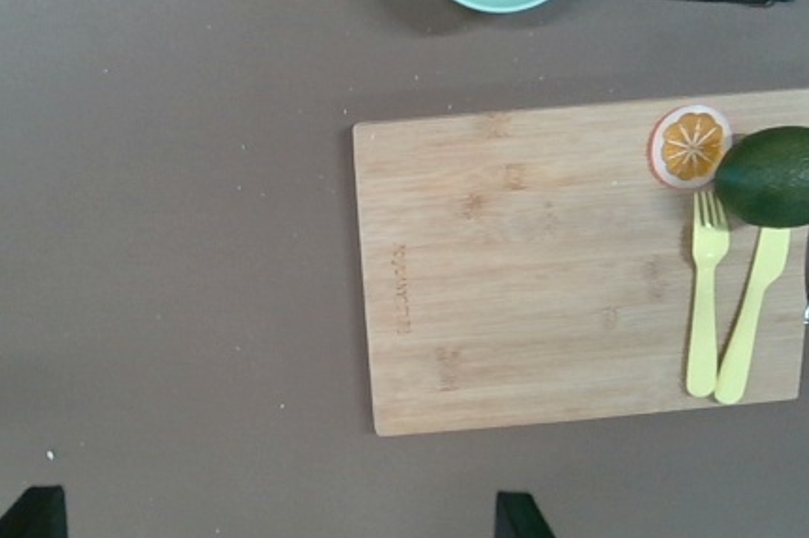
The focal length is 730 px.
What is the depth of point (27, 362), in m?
0.552
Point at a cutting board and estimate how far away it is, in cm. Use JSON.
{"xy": [525, 245], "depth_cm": 52.1}
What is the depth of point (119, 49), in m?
0.496
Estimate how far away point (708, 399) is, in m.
0.555
